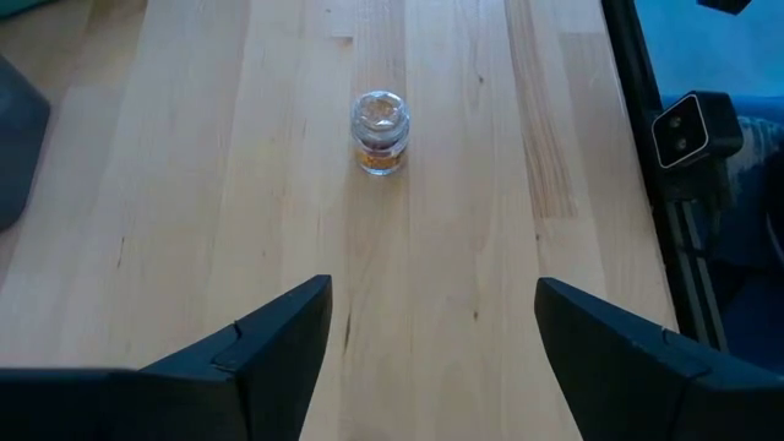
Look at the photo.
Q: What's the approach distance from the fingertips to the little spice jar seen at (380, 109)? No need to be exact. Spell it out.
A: Eighteen centimetres
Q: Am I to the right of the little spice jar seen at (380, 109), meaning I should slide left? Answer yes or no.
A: Yes
